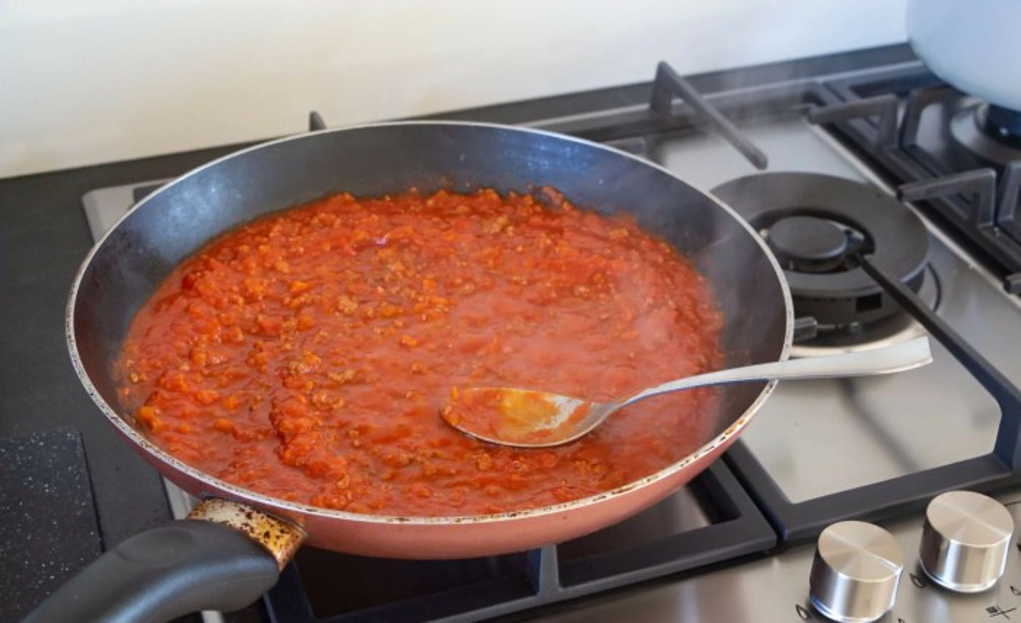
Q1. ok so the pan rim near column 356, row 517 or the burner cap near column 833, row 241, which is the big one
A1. The pan rim wins.

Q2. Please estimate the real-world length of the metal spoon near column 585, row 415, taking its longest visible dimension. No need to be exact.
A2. Somewhere around 0.19 m.

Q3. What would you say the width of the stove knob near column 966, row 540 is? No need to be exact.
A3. I'd estimate 0.04 m.

